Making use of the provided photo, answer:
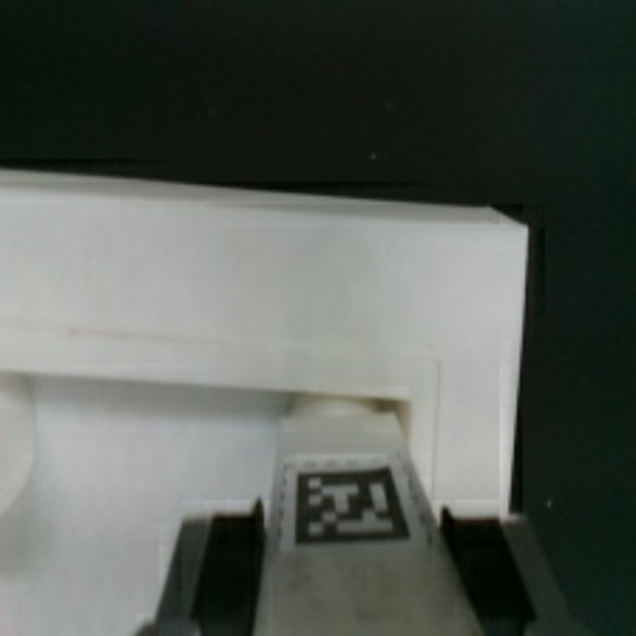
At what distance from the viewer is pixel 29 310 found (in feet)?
0.39

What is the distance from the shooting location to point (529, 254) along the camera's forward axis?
0.14m

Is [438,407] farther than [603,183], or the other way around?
[603,183]

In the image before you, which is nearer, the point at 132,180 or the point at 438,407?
the point at 438,407

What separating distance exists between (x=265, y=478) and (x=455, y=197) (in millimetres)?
80

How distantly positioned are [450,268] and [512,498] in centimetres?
6.5

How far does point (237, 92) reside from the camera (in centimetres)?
13.7

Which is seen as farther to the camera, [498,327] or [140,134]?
[140,134]

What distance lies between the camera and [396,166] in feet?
0.46

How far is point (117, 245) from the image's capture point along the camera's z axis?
4.52 inches

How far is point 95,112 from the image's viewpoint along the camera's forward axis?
13.8cm

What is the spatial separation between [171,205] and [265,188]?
0.03 metres

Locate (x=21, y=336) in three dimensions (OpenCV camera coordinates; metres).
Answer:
(-0.079, 0.003, 0.118)

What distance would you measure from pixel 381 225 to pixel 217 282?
0.04 meters

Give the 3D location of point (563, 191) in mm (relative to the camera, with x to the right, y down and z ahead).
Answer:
(75, -21, 140)

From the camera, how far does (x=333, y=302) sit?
4.57 inches

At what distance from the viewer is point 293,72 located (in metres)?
0.14

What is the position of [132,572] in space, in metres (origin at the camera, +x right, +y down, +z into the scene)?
(-0.066, 0.050, 0.156)

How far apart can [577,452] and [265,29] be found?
0.417 feet

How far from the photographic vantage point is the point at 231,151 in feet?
0.46

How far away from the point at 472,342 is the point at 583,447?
61 mm
